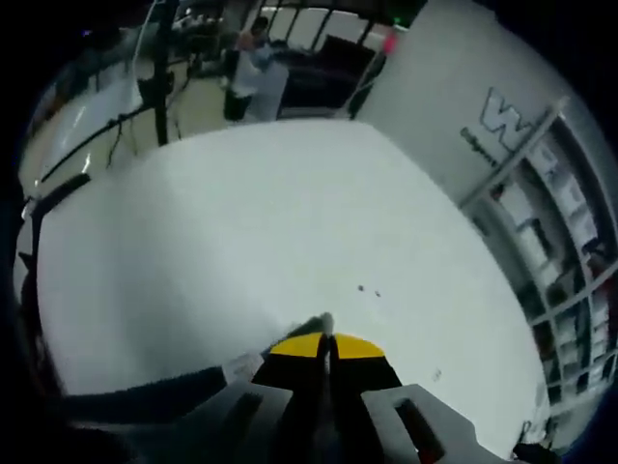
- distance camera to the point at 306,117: 1996 millimetres
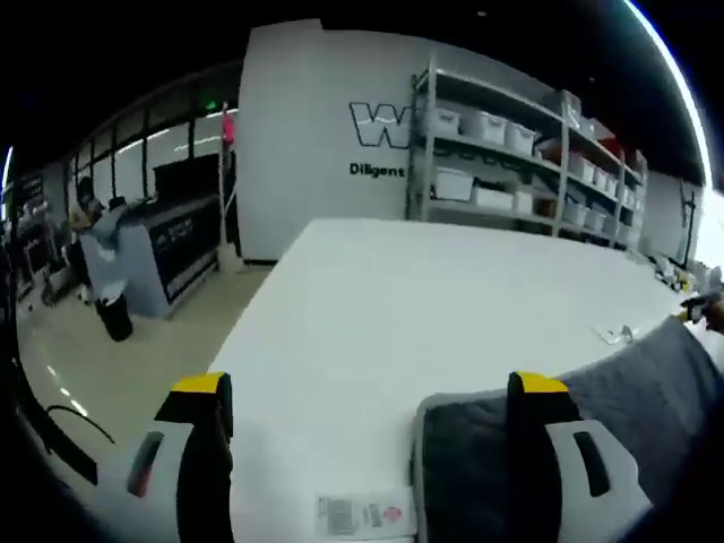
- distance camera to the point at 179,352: 1027 millimetres
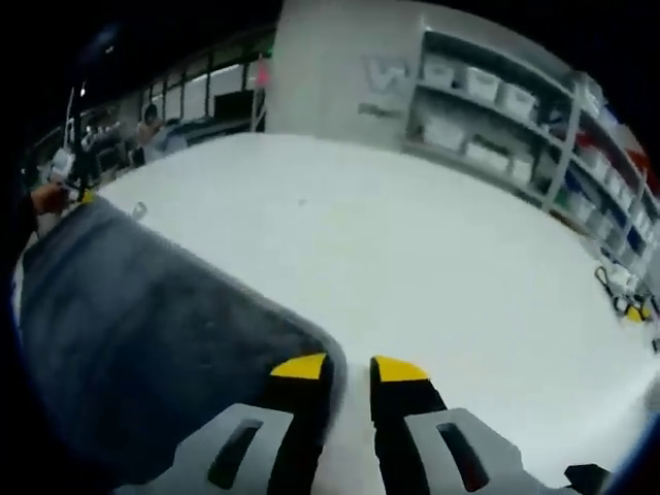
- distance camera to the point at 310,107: 2110 millimetres
